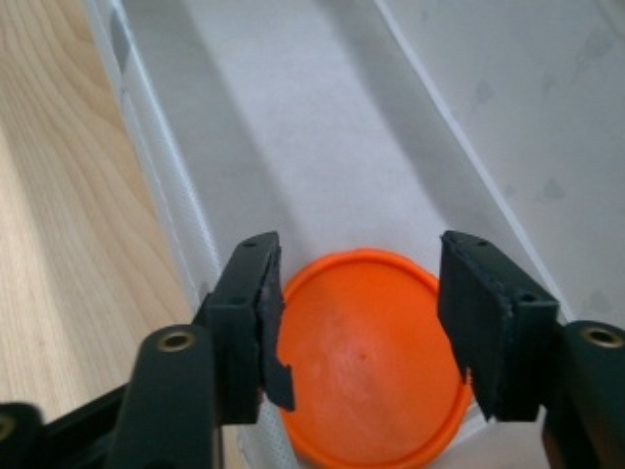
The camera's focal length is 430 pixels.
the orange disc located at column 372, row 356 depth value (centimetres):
29
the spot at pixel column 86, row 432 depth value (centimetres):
6
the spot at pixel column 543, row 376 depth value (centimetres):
7
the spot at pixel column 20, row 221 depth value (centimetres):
30
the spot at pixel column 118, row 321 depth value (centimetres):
29
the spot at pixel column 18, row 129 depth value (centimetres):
33
